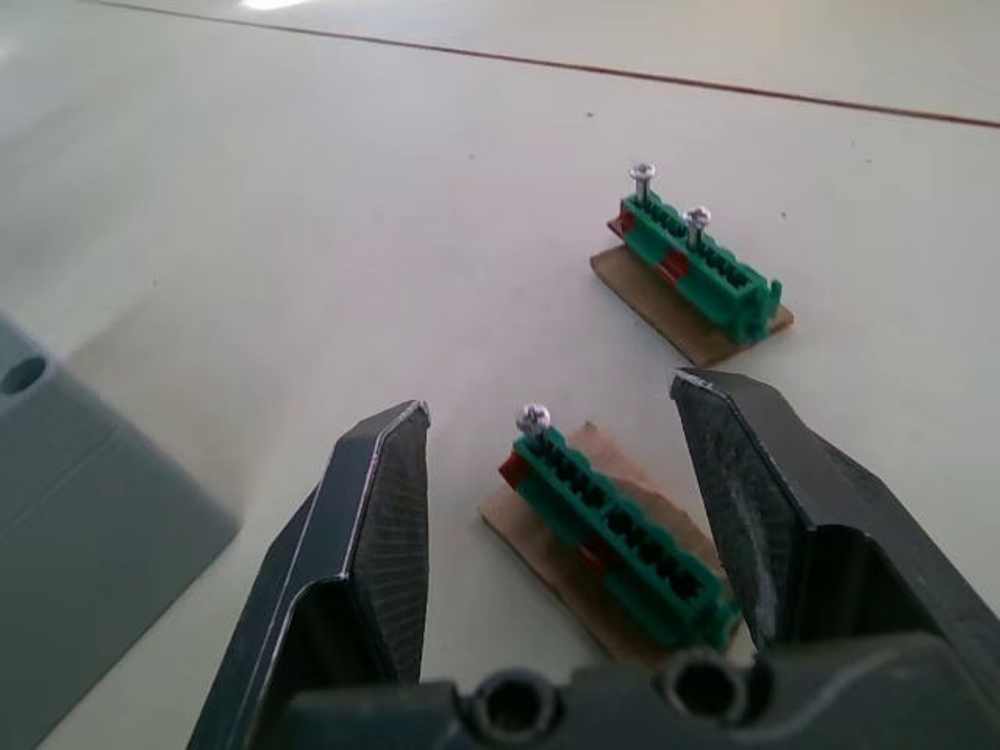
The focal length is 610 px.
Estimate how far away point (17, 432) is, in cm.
10.0
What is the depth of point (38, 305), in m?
0.190
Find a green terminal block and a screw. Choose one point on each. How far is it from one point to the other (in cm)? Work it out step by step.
Green terminal block: at (678, 600), depth ≈ 9.5 cm
Screw: at (641, 172), depth ≈ 16.1 cm
Offset across the image ≈ 9.0 cm
Depth offset = 16.1 - 9.5 = 6.6 cm
Total distance = √(offset across the image² + depth offset²) = √(9.0² + 6.6²) = 11.2 cm
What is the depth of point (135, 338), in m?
0.177
